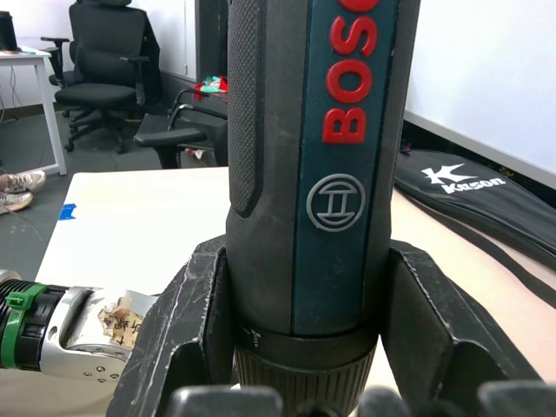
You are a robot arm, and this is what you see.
Of the surface at (522, 298) and the surface at (339, 73), the one nearer the lens is the surface at (339, 73).
The segment joining the surface at (456, 253) and the surface at (339, 73) has a length of 486 mm.
From the lens, the surface at (434, 391) is about 61 mm away.
From the look of it, the surface at (456, 253) is 472 mm from the camera.
Along the camera's viewing axis, the surface at (525, 267) is 452 mm out.
The surface at (321, 274) sits 68 mm from the camera.
The distance between the lens and the surface at (29, 353) is 213 mm.
